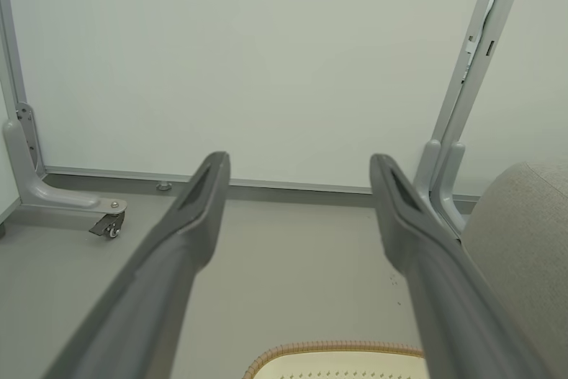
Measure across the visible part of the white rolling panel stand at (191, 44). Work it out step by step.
Real span ≈ 95.8 cm
Edges: (15, 44), (466, 44)
Span in the image = 466 - 15 = 451 px
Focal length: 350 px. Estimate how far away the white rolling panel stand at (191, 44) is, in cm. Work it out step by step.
Distance from the camera = focal length * real span / span in the image = 350 * 95.8 / 451 = 74.3 cm
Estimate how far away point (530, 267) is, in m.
0.541
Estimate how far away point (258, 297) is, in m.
0.683
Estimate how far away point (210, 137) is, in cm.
83.3
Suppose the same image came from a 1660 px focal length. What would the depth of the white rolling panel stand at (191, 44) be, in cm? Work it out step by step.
Distance from the camera = focal length * real span / span in the image = 1660 * 95.8 / 451 = 352.6 cm
